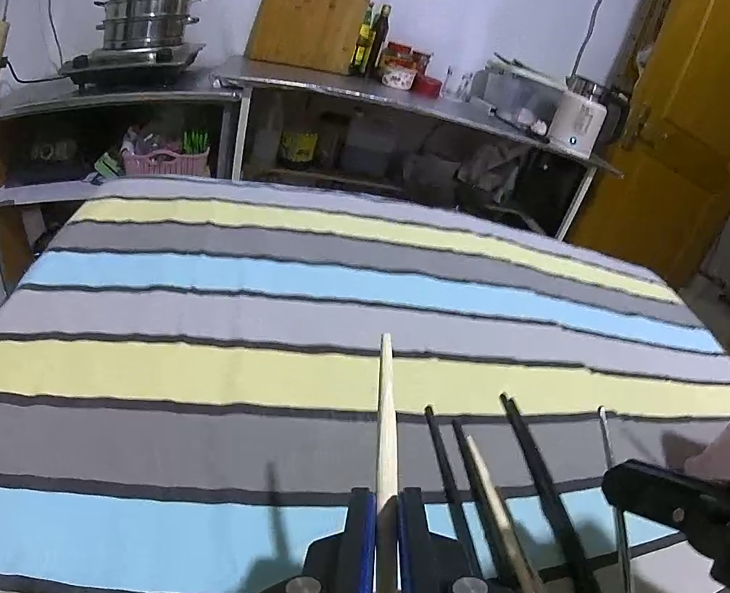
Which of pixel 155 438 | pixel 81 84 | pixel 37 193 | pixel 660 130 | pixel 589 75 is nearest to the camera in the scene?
pixel 155 438

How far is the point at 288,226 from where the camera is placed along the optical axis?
39.7cm

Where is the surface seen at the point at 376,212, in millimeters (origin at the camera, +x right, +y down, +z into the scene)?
(12, -90, 469)

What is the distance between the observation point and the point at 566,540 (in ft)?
0.638

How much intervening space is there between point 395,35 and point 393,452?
1.495 m

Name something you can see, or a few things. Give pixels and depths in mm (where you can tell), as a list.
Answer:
- stacked steamer pot [145, 15]
- striped cloth [264, 385]: 240 mm
- pale wooden chopstick [388, 430]: 138 mm
- cutting board [315, 4]: 1164 mm

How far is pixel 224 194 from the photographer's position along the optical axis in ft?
1.409

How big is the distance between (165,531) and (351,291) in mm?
216

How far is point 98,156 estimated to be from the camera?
101.2 centimetres

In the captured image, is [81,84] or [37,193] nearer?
[81,84]

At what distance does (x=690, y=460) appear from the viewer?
0.263 metres

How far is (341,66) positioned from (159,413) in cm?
132.0

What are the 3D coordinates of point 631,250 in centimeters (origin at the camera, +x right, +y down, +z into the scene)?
(104.6, -22.9, 154.6)

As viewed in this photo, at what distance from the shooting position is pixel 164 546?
153mm

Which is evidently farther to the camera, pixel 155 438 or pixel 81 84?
pixel 81 84

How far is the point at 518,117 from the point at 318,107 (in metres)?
0.621

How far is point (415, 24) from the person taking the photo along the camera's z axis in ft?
4.217

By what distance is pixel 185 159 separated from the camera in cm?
99.9
